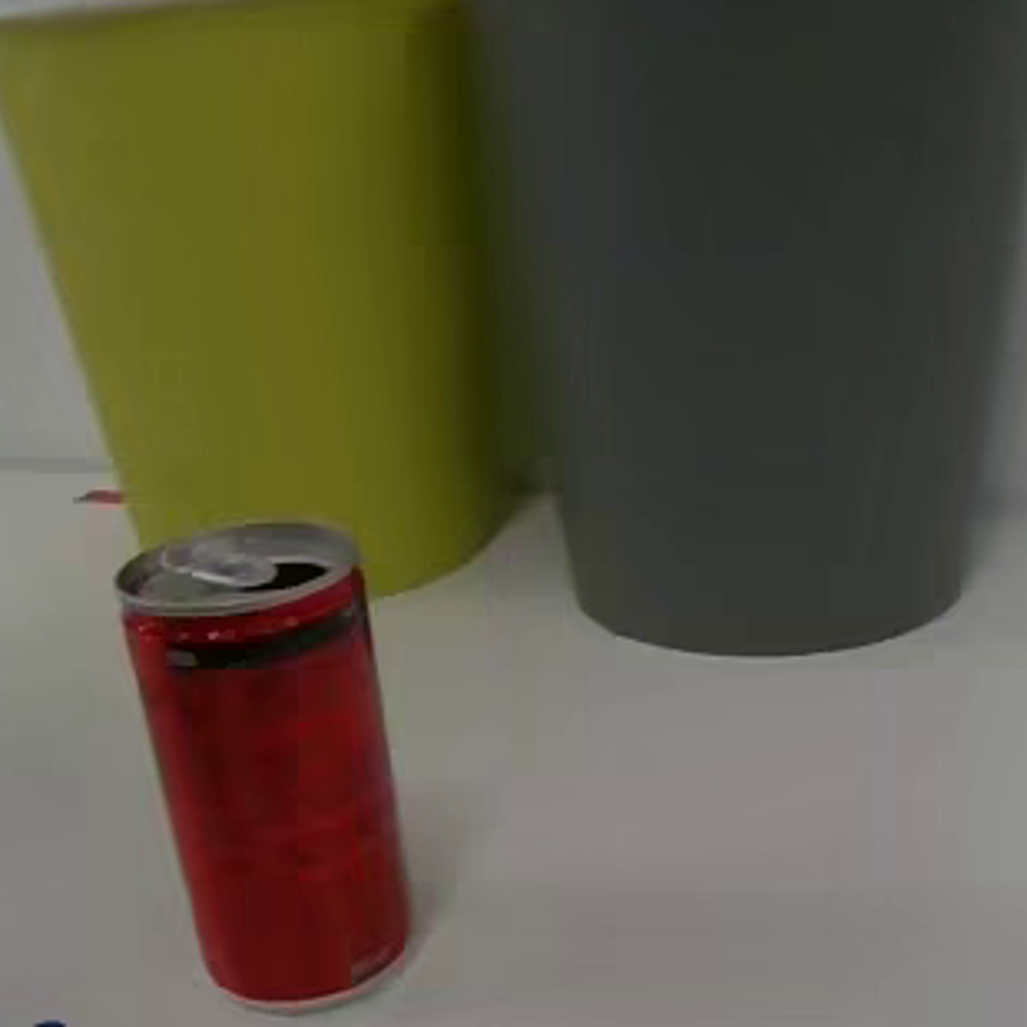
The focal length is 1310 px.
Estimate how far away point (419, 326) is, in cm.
50.8
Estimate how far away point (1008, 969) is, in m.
0.30
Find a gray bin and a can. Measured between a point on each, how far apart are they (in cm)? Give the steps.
Gray bin: at (763, 253), depth: about 39.5 cm
Can: at (263, 703), depth: about 26.9 cm
Difference across the image: about 18.3 cm
Depth difference = 39.5 - 26.9 = 12.6 cm
Straight-line distance = sqrt(difference across the image^2 + depth difference^2) = sqrt(18.3^2 + 12.6^2) = 22.2 cm
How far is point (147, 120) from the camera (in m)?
0.44
